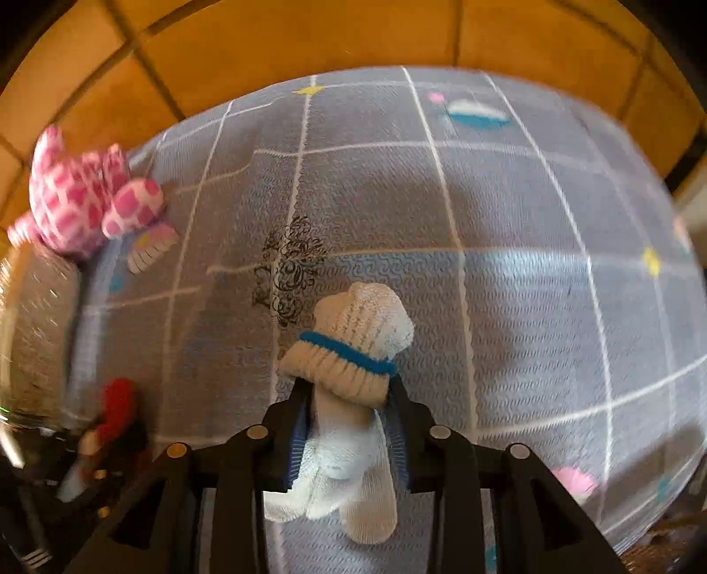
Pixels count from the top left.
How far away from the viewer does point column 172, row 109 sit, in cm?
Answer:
Approximately 25.6 cm.
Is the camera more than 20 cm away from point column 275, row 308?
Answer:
no
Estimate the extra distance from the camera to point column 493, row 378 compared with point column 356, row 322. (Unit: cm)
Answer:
Approximately 2.4 cm.
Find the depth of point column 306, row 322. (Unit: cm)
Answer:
It's 15.3 cm away.
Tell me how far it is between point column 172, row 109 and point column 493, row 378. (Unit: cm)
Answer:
I get 48.3 cm.
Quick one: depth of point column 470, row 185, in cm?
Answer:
I'd say 16.5 cm.
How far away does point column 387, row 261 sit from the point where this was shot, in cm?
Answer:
15.6 cm from the camera.
